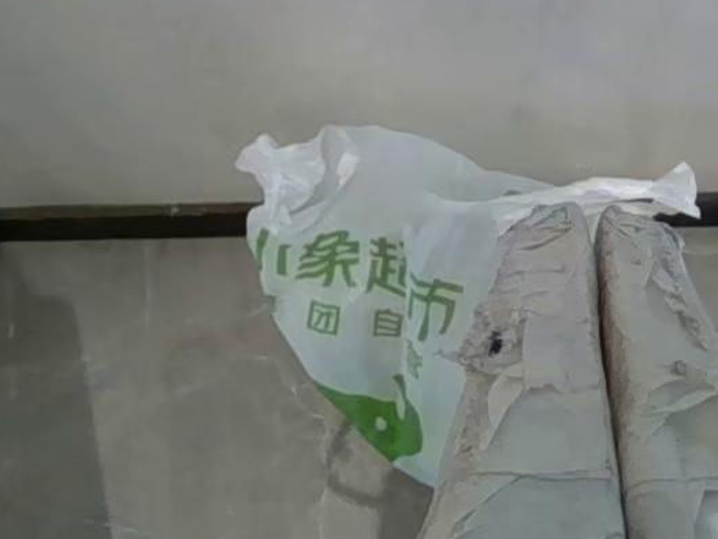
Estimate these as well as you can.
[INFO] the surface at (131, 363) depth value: 32.7 inches.
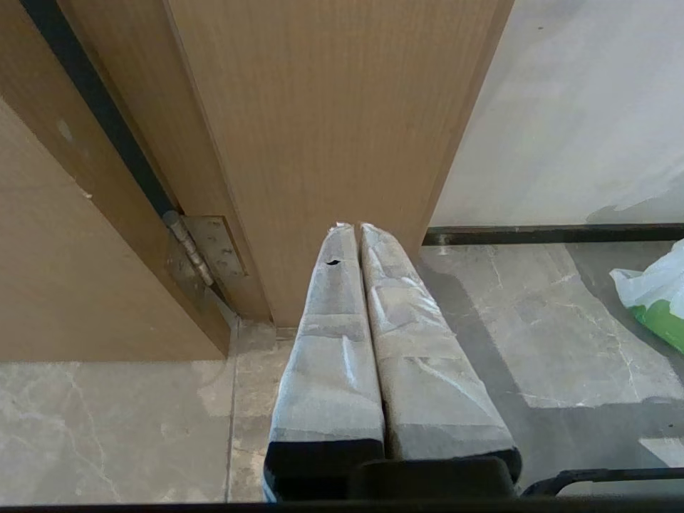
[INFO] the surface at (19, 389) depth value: 27.6 inches.
